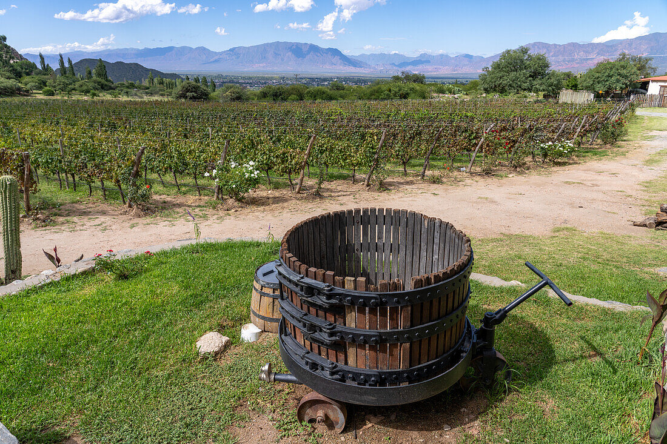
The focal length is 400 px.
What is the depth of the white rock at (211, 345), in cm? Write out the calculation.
Edges: (198, 350), (229, 338)
Physical span ≈ 35.6 cm
Span in pixels = sqrt((229 - 198)^2 + (350 - 338)^2) = 33 px
Distance = focal length * physical span / span in pixels = 400 * 35.6 / 33 = 431.5 cm
